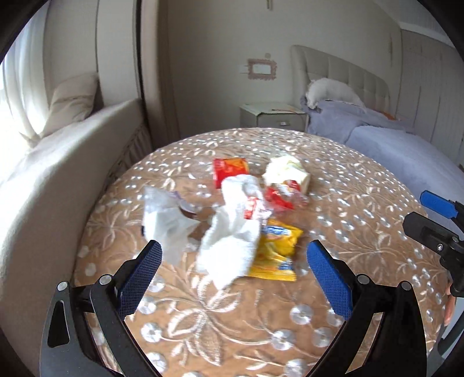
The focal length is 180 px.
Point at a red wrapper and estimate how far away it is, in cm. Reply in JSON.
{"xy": [230, 171], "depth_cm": 29.4}
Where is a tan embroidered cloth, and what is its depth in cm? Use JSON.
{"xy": [232, 313], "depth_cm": 15.7}
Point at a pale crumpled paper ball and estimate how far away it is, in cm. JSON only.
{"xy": [287, 172], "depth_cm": 27.7}
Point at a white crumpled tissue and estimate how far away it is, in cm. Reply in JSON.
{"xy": [229, 246], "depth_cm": 17.8}
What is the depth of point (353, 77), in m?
1.36
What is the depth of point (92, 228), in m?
0.24
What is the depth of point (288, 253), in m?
0.19
